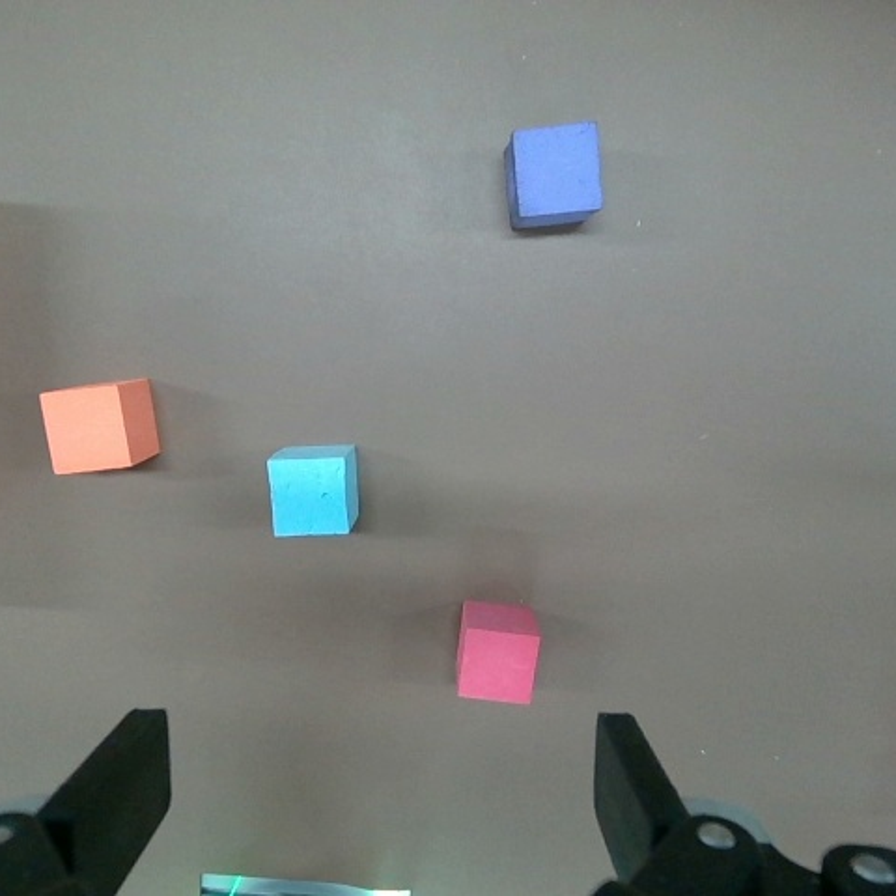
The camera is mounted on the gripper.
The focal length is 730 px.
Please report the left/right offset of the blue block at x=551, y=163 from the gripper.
right: 93mm
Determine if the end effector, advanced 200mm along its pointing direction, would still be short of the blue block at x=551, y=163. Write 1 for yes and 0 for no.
1
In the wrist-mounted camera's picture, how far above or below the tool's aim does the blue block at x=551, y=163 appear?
up: 235mm
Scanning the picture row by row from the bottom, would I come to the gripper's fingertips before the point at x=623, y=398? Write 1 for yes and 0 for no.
1
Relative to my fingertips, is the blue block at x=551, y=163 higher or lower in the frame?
higher
